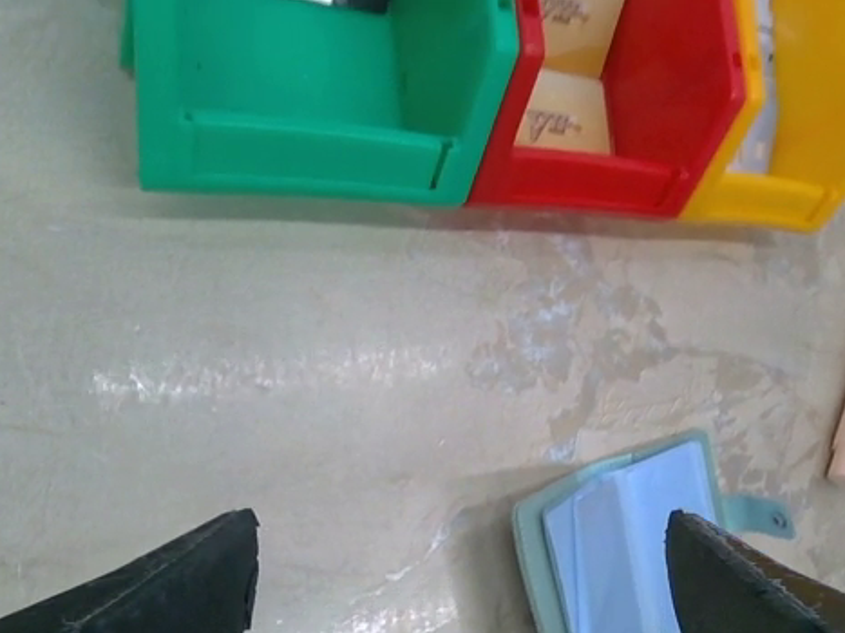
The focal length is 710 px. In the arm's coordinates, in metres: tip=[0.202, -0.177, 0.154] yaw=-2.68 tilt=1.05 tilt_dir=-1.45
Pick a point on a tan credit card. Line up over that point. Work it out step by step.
Tan credit card: at (581, 2)
Where the gripper would land: (283, 509)
Offset right in the image ≈ 0.123 m
Offset up in the image ≈ 0.240 m
Image right, in the arm's axes = (cos(yaw), sin(yaw)) = (cos(-2.68), sin(-2.68)) = (-0.895, -0.445)
Image up, in the arm's axes = (-sin(yaw), cos(yaw)) = (0.445, -0.895)
Move = offset right × image right + offset up × image up = 0.123 × (-0.895, -0.445) + 0.240 × (0.445, -0.895) = (-0.003, -0.270) m
New position = tip + move = (0.202, -0.177) + (-0.003, -0.270) = (0.199, -0.447) m
Distance to move = √((-0.003)² + (-0.270)²) = 0.270 m
Lined up before moving (within 0.02 m)? 0.270 ≥ 0.02, so no
